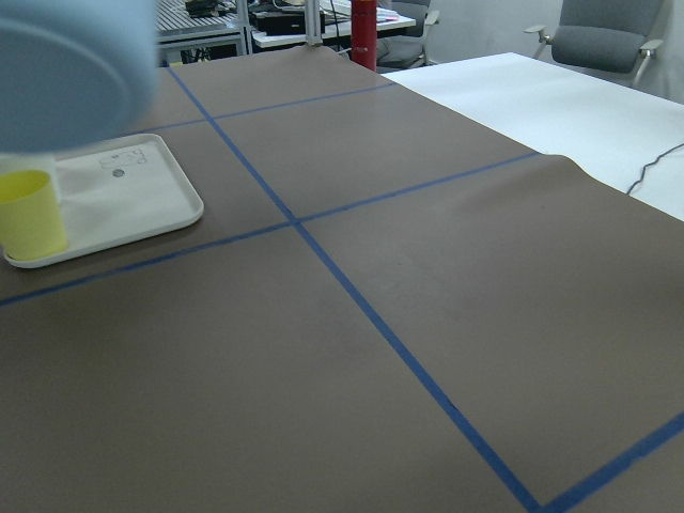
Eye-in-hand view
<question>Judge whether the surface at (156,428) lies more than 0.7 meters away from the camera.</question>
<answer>No</answer>
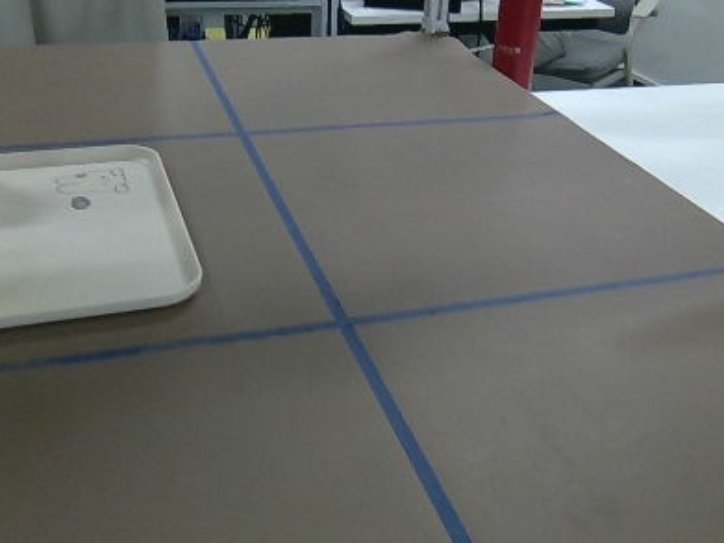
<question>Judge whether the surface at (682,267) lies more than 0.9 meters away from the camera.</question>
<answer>No</answer>
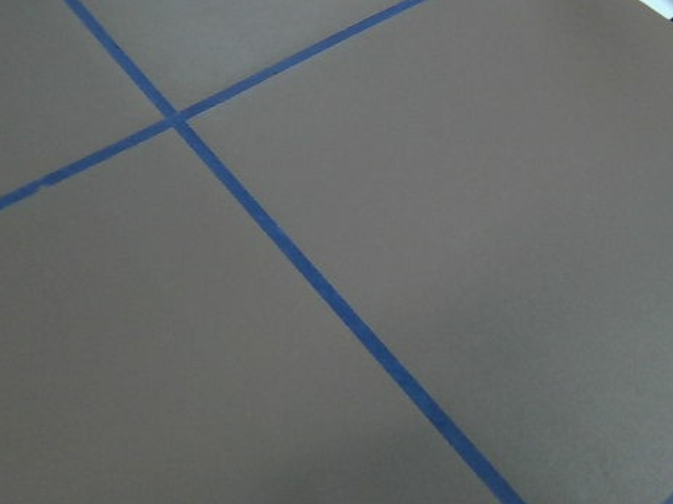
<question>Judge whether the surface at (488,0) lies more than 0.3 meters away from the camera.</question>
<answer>Yes</answer>
